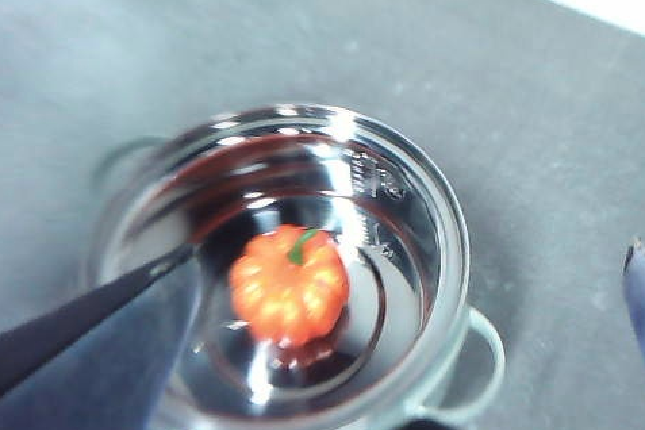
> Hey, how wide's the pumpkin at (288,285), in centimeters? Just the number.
7.7
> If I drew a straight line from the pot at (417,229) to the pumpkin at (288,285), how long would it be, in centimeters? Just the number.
9.8
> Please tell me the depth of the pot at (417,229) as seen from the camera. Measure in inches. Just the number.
17.3
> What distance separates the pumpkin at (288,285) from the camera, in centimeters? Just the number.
39.9
